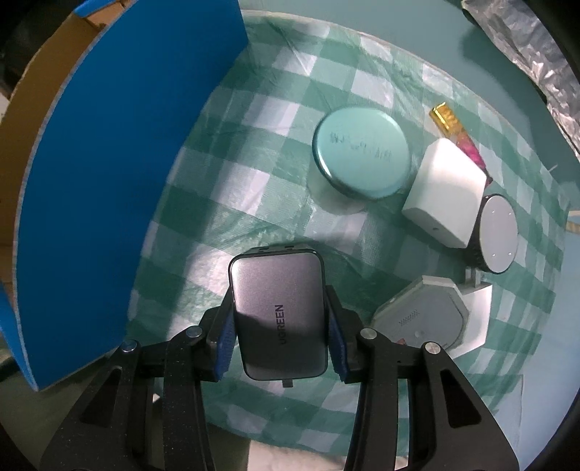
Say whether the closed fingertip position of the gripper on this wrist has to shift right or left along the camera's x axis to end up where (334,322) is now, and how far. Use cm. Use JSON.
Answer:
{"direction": "right", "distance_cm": 2.0}

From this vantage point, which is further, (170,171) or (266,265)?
(170,171)

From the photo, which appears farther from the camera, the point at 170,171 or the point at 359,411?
the point at 170,171

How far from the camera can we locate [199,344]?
70 mm

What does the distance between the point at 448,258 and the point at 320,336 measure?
118mm

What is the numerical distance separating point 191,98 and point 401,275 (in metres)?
0.19

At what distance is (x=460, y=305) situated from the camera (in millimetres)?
92

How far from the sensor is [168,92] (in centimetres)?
10.5

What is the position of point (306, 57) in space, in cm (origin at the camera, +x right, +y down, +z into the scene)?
(2.1, -14.7, 14.2)

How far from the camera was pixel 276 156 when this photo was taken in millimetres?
143

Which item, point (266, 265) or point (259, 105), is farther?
point (259, 105)

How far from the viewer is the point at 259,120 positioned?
14.4 centimetres

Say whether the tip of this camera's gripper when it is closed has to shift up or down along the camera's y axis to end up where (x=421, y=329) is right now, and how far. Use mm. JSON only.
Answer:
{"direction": "down", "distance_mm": 19}

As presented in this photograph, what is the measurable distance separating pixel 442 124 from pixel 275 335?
19.0 cm

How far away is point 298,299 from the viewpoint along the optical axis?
89 mm

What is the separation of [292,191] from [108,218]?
0.383 feet

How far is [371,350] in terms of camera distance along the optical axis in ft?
0.21

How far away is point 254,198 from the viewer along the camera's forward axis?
5.64 inches

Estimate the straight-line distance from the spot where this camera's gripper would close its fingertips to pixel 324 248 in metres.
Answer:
0.04

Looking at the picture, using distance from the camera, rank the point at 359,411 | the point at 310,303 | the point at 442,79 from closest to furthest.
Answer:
1. the point at 359,411
2. the point at 310,303
3. the point at 442,79

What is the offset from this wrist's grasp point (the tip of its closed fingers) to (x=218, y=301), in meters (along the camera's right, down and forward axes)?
(-0.044, 0.009, 0.014)

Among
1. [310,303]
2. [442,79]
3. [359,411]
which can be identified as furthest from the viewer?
[442,79]

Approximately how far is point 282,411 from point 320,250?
0.13 m

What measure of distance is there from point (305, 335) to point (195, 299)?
0.293ft

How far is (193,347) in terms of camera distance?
0.221ft

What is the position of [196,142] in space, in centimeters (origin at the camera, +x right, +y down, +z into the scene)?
(-6.2, -6.8, 14.7)

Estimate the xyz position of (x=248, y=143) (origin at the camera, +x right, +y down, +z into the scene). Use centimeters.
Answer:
(-2.2, -6.2, 14.4)
